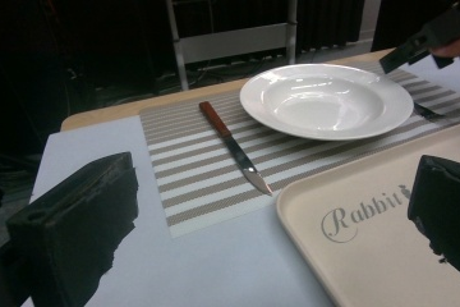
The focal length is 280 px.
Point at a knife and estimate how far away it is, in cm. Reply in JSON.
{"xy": [245, 164], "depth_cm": 30.2}
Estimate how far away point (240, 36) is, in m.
1.759
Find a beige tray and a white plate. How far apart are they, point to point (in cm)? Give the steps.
Beige tray: pixel (373, 261), depth ≈ 20.5 cm
White plate: pixel (321, 101), depth ≈ 40.0 cm
Gap across the image ≈ 15.6 cm
Depth gap = 40.0 − 20.5 = 19.5 cm
Total distance = √(gap across the image² + depth gap²) = √(15.6² + 19.5²) = 25.0 cm
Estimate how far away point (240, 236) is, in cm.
23.2
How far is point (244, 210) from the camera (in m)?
0.254
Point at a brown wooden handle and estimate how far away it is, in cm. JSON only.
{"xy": [207, 111], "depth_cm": 38.6}
